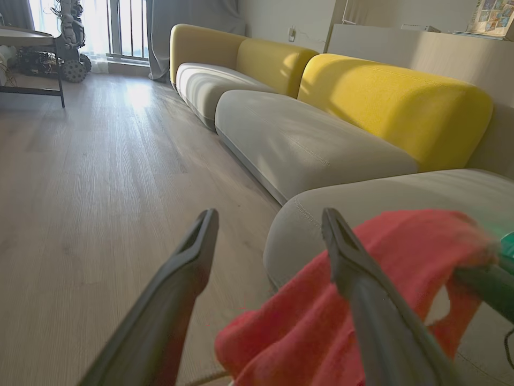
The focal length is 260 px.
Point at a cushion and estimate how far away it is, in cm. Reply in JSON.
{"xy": [205, 81], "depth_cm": 184.7}
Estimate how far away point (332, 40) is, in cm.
194.6
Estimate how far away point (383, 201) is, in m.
0.614
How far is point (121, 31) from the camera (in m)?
3.020
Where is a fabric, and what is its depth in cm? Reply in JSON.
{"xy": [422, 110], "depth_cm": 110.3}
